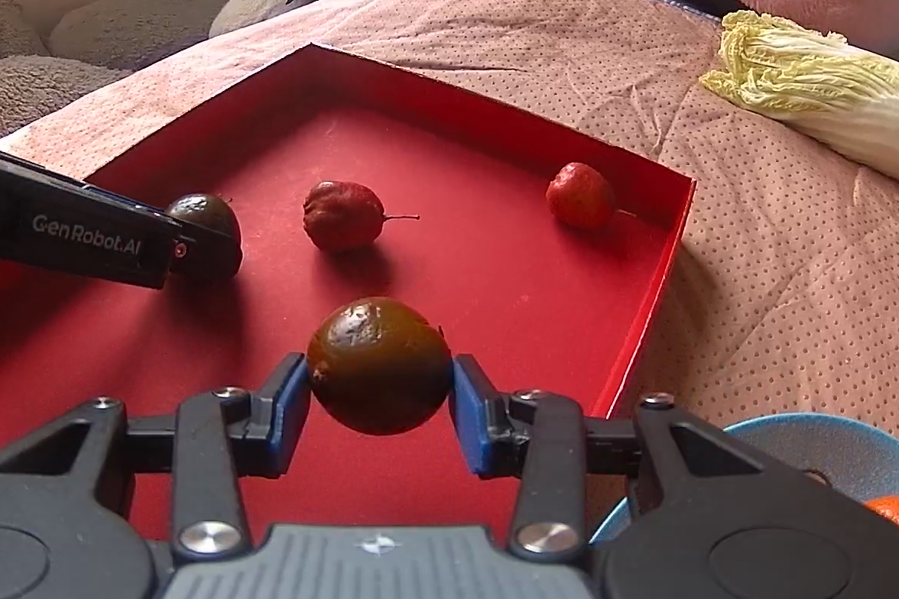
1. Suppose someone pokes the blue bowl seen at <832, 447> so it slides left in the picture; does it go away from the centre or toward the centre of the frame?
Toward the centre
2. Sweeping your gaze up the frame from its lower edge, which would you notice first, the wrinkled red fruit seen at <343, 216> or the napa cabbage?
The wrinkled red fruit
3. To stretch a string straight from the camera to one object, which needs the shorter string, the small red fruit seen at <580, 195> or the brown fruit seen at <379, 367>?
The brown fruit
4. Tracing a straight line with your finger from the napa cabbage toward the brown fruit seen at <379, 367>, do you move left or right?
Left
5. After releasing the wrinkled red fruit seen at <343, 216>, which way in the camera image should the wrist move to get to the napa cabbage, left or right?
Right
6. Panning which way, left or right, would be a mistake if you want the blue bowl seen at <832, 447> centred in the shot?
Left
